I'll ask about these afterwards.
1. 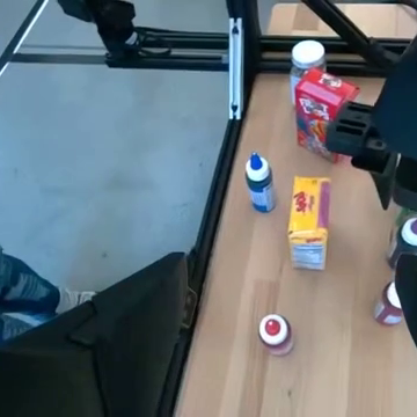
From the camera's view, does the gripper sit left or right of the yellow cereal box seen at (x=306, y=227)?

Left.

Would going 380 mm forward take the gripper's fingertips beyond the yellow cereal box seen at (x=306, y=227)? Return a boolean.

True

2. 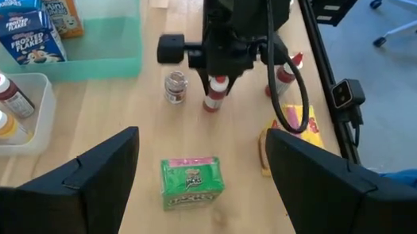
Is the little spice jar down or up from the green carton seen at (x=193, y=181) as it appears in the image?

Up.

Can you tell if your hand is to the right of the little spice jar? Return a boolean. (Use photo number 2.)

True

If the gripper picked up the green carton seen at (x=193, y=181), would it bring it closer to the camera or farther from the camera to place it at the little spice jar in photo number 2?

Farther.

